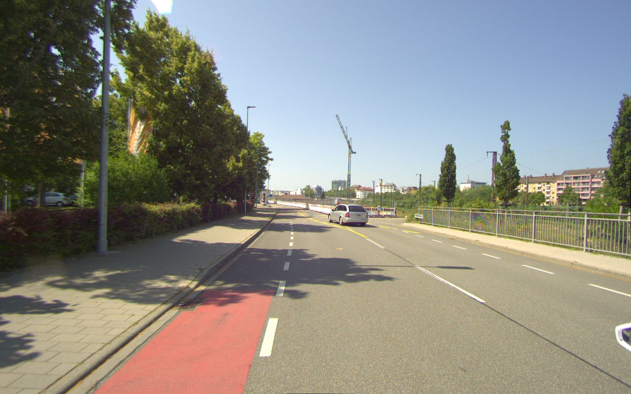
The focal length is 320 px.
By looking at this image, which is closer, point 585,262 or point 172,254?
point 172,254

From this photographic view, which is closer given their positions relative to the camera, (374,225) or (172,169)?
(172,169)

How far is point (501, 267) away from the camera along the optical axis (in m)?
7.92

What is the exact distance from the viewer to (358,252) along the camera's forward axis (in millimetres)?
9461

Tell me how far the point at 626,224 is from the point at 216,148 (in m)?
17.9

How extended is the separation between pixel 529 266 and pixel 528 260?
1151 millimetres

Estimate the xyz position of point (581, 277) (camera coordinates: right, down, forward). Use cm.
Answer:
(596, 170, 733)

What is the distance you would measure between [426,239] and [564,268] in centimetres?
580

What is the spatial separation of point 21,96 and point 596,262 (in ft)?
46.8

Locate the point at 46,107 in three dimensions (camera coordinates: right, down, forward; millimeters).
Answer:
(-5957, -1934, 7100)

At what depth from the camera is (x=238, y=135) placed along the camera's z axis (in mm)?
31100

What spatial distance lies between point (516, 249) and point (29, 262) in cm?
1336

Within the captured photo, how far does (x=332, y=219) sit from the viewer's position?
23566mm

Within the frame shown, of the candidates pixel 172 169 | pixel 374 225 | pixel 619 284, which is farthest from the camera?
pixel 374 225

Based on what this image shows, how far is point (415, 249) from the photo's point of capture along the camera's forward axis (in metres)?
10.6

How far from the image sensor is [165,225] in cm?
1197

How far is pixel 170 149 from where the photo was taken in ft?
62.8

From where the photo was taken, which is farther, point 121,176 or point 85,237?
point 121,176

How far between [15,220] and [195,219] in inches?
390

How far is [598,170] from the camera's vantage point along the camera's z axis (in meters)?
12.1

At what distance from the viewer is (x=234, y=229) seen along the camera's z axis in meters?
13.9

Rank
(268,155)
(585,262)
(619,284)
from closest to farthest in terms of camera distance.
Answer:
(619,284) < (585,262) < (268,155)

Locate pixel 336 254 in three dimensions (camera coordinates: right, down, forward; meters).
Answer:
(0.51, 1.44, 8.84)
